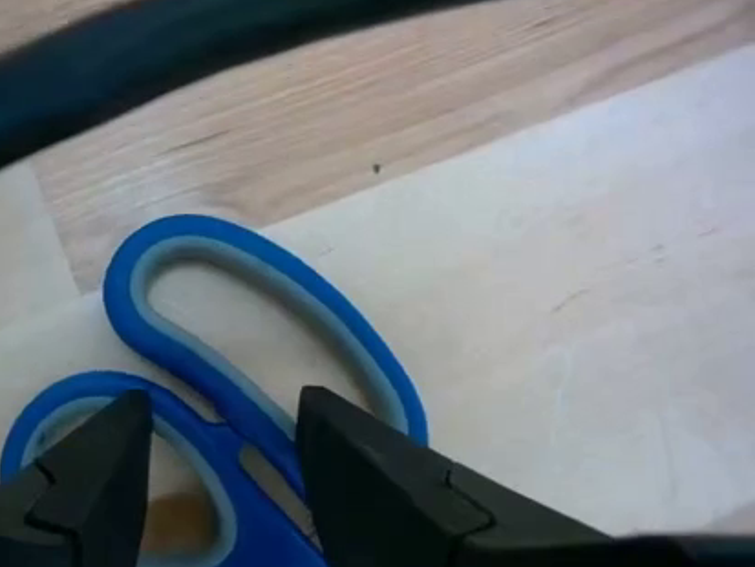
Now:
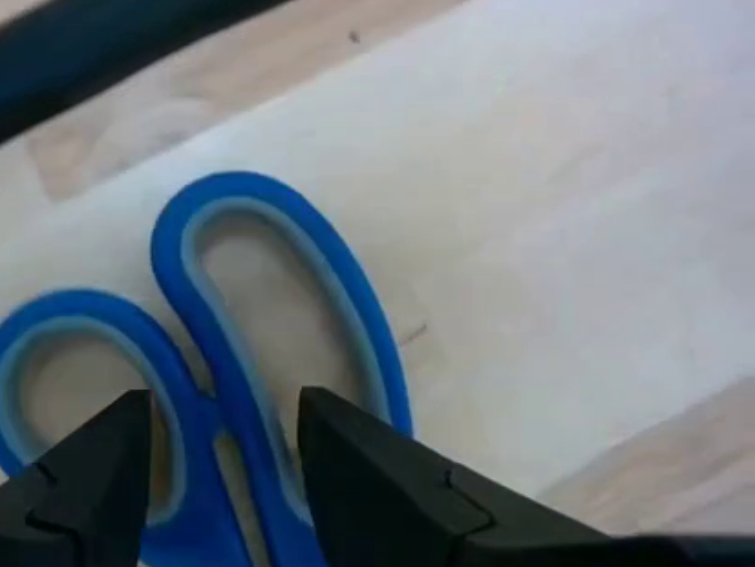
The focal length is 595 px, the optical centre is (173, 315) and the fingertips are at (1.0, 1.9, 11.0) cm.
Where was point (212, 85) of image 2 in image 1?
[243, 196]
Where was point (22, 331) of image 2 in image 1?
[49, 413]
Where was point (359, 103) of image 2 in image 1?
[376, 228]
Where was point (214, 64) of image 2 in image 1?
[245, 178]
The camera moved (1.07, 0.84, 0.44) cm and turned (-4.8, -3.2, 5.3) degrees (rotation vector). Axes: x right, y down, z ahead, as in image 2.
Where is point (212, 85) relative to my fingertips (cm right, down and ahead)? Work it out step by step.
In image 1: (243, 196)
Lens distortion: small
Corrected for the turn = (243, 196) rotated by (4.8, 3.2, -5.3) degrees = (265, 134)
Shift in x = 265 - 212 = 53 px
Pixels from centre = 265 - 173 = 92 px
Depth = (focal length · move right - pixels from centre · move ahead) / shift = (595 · 1.07 - 92 · 0.44) / 53 = (636.65 - 40.48) / 53 = 596.17 / 53 = 11.2 cm
Right of the camera = (x - centre x) · depth / focal length = (212 - 173) · 11.2 / 595 = 0.7 cm
Down from the camera = (y - centre y) · depth / focal length = (85 - 315) · 11.2 / 595 = -4.3 cm
From the fingertips = (right, down, depth) - fingertips = (0.7, -4.3, 11.2) - (1.0, 1.9, 11.0) = (-0.3, -6.2, 0.2) cm
Would the fingertips close on that exact spot? no
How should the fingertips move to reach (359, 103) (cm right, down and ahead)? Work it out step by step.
In image 1: (376, 228)
Lens distortion: small
Corrected for the turn = (376, 228) rotated by (4.8, 3.2, -5.3) degrees = (406, 153)
Shift in y = 153 - 103 = 50 px
Pixels from centre = 153 - 315 = -162 px
Depth = (focal length · move down - pixels from centre · move ahead) / shift = (595 · 0.84 - (-162) · 0.44) / 50 = (499.8 - (-71.28)) / 50 = 571.08 / 50 = 11.4 cm
Right of the camera = (x - centre x) · depth / focal length = (359 - 173) · 11.4 / 595 = 3.6 cm
Down from the camera = (y - centre y) · depth / focal length = (103 - 315) · 11.4 / 595 = -4.1 cm
From the fingertips = (right, down, depth) - fingertips = (3.6, -4.1, 11.4) - (1.0, 1.9, 11.0) = (2.6, -6.0, 0.4) cm
Would the fingertips close on that exact spot? no
